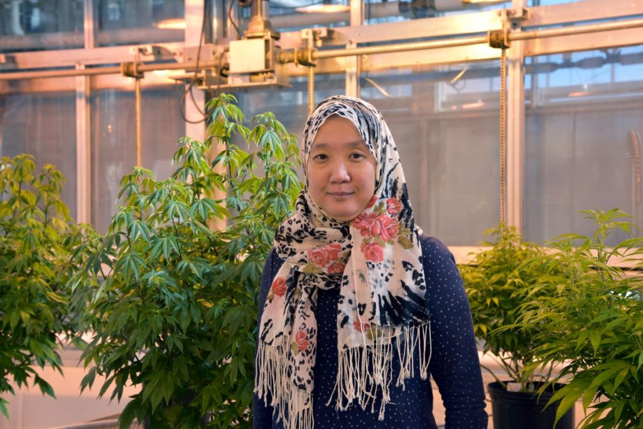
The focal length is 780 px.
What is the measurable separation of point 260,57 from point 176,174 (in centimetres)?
158

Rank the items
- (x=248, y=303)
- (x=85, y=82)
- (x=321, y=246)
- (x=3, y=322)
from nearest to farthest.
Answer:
(x=321, y=246)
(x=248, y=303)
(x=3, y=322)
(x=85, y=82)

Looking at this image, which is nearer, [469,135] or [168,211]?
[168,211]

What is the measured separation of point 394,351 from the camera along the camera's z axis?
53.3 inches

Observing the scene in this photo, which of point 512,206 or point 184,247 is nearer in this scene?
point 184,247

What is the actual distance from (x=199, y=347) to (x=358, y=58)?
228 cm

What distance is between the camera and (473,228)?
3977 mm

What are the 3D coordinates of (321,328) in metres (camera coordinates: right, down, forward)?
(0.00, 0.21, 1.43)

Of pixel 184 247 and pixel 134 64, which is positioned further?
pixel 134 64

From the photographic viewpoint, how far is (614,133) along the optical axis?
3.67m

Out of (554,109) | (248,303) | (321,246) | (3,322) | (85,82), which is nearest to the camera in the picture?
(321,246)

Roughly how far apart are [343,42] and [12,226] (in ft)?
6.41

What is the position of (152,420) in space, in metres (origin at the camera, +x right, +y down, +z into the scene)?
(-0.49, 0.60, 2.29)

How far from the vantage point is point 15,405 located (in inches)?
184

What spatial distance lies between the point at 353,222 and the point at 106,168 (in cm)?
375

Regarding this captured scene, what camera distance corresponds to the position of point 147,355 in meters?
2.25

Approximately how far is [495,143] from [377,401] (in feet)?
9.01

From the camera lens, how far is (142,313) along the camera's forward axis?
2211mm

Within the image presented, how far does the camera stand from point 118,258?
7.77 ft

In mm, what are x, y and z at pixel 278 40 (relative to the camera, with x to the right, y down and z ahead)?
(-234, -948, 4258)

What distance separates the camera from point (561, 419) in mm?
2777

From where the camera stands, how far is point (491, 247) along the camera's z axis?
383cm

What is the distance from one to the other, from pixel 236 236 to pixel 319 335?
1.01 metres
